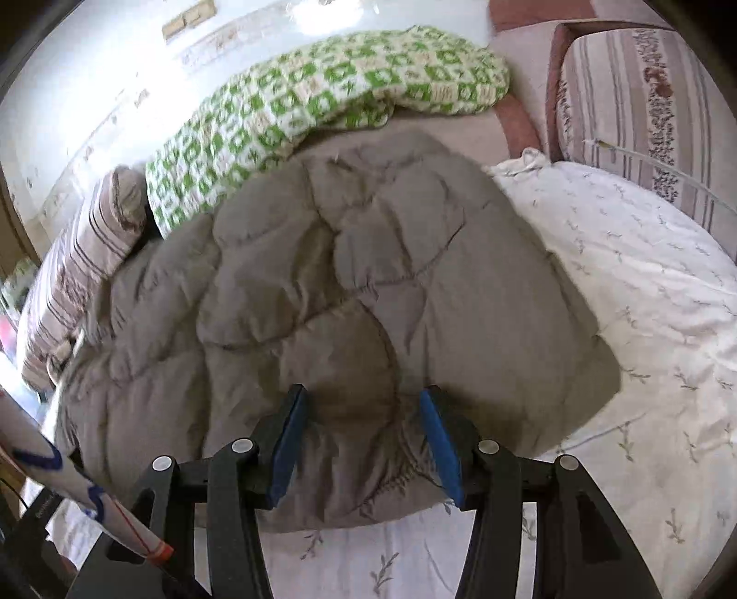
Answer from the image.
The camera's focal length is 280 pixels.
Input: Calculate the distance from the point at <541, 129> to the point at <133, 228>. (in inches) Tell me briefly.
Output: Around 36.2 in.
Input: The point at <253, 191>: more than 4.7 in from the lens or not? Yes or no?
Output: Yes.
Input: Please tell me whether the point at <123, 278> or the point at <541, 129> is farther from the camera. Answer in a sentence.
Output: The point at <541, 129> lies farther out.
